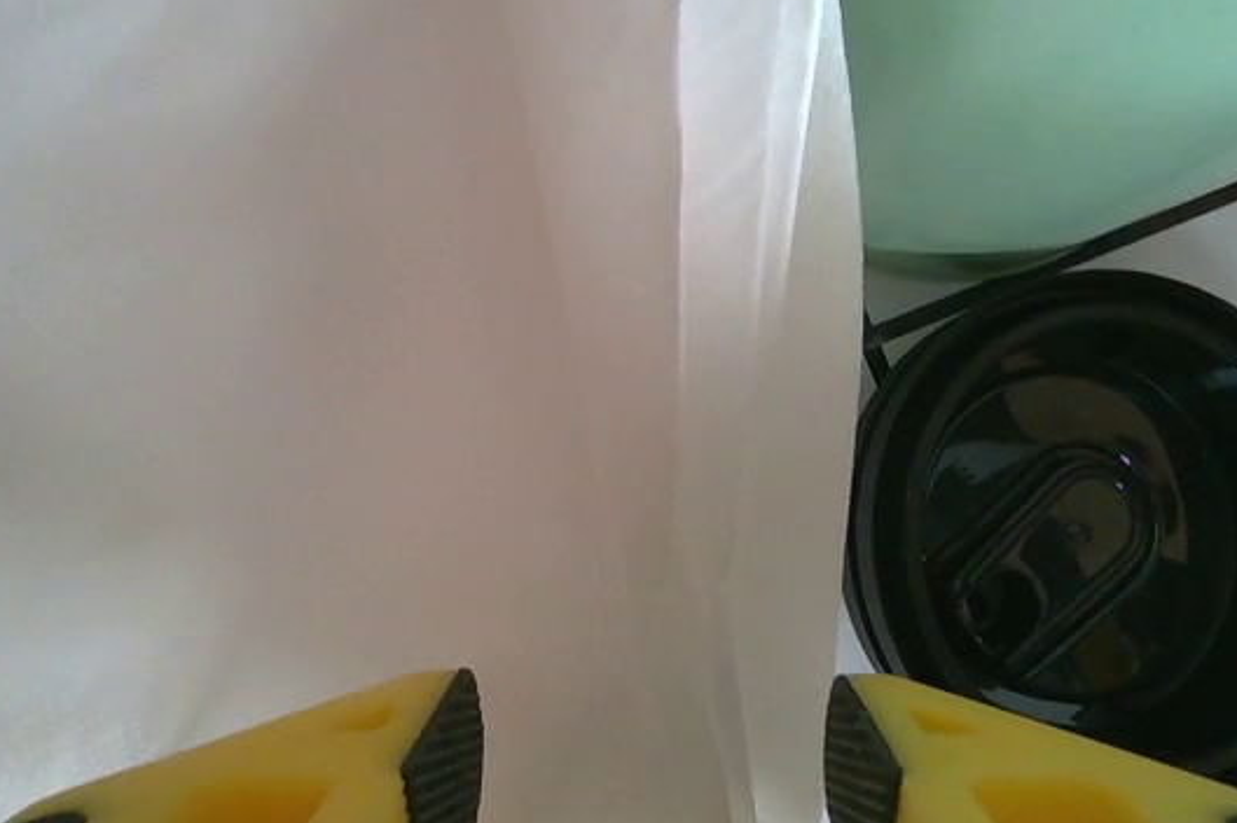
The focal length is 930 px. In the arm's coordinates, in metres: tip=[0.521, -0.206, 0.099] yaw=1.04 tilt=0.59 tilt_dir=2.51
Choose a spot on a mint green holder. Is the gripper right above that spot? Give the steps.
Mint green holder: pixel (1079, 24)
Going straight down, the gripper lands at: (639, 668)
Gap right in the image ~ 0.037 m
Gap up in the image ~ 0.065 m
Image right, in the arm's axes = (cos(yaw), sin(yaw)) = (cos(1.04), sin(1.04)) = (0.506, 0.862)
Image up, in the arm's axes = (-sin(yaw), cos(yaw)) = (-0.862, 0.506)
Move = gap right * image right + gap up * image up = 0.037 * (0.506, 0.862) + 0.065 * (-0.862, 0.506) = (-0.037, 0.065) m
Target = tip + move = (0.521, -0.206) + (-0.037, 0.065) = (0.484, -0.141) m
Distance to move = sqrt((-0.037)**2 + 0.065**2) = 0.075 m
Lined up (within 0.02 m)? 0.075 >= 0.02, so no
